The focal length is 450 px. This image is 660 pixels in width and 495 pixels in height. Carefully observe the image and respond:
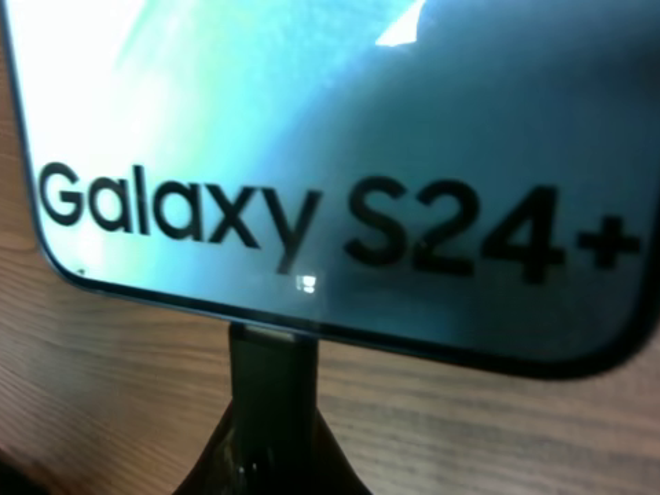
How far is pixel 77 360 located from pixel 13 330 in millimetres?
86

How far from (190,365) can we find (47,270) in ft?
0.531

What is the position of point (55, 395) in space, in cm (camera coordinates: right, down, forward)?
(-22.6, 12.2, 34.5)

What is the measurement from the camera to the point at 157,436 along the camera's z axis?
30.6cm

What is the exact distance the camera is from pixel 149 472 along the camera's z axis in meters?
0.310

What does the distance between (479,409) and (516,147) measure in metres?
0.214

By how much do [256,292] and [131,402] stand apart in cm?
31.2

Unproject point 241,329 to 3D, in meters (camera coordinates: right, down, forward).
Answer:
(-0.012, 0.011, 0.060)

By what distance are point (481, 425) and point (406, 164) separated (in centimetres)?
21.8

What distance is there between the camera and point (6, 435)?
0.371 metres

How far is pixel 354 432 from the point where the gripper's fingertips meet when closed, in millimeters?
176

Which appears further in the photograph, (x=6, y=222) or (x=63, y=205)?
(x=6, y=222)

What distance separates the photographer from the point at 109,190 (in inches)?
2.29

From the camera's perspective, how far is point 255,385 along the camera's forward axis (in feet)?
0.201

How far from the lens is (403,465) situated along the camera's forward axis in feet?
0.803

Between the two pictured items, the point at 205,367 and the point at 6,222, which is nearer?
the point at 205,367

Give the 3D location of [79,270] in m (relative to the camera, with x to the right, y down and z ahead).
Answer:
(-0.037, 0.003, 0.062)

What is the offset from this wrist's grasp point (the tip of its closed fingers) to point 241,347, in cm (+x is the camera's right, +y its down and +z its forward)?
(-0.2, -2.1, -3.3)

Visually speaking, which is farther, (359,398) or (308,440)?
(359,398)

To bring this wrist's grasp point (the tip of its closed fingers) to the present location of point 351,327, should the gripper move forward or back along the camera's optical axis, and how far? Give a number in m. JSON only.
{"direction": "back", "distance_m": 0.041}

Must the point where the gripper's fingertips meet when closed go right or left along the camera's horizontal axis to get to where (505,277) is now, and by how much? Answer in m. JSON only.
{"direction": "right", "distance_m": 0.028}

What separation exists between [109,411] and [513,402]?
0.914 ft

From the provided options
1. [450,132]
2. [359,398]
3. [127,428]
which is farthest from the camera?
[127,428]

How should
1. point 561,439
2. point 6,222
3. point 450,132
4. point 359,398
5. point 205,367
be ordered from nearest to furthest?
point 450,132, point 561,439, point 359,398, point 205,367, point 6,222

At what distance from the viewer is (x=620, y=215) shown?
0.044 metres

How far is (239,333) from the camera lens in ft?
0.198

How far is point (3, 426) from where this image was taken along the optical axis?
1.220ft
